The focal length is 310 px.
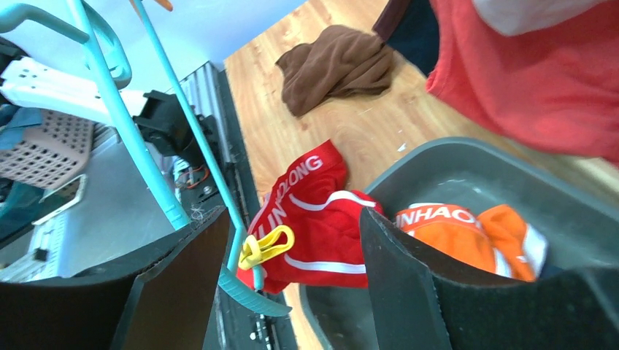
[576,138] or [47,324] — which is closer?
[47,324]

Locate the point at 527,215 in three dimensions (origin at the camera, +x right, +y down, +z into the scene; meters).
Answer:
(0.223, 0.043, 0.314)

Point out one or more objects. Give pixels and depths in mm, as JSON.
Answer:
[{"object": "dark brown cloth", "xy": [336, 65], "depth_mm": 496}, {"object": "clip", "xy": [266, 244], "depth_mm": 219}, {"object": "red underwear", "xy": [313, 219], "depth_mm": 353}]

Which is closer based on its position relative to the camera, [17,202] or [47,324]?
[47,324]

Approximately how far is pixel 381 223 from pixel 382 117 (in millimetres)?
373

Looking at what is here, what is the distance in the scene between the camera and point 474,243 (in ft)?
0.889

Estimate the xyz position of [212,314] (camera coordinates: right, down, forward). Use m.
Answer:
(-0.132, 0.199, 0.439)

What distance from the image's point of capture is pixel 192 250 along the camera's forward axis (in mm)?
102

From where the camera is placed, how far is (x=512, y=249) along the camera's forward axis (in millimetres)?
275

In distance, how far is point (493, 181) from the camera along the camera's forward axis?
338 millimetres

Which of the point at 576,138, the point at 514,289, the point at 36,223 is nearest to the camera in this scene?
the point at 514,289

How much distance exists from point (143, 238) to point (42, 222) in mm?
426

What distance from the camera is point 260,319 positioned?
0.405 metres

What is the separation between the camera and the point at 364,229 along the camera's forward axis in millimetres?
139

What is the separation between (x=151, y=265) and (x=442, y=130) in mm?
408

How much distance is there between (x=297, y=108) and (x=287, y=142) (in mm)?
62

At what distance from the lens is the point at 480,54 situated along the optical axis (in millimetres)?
245

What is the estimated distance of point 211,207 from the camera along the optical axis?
0.536 m
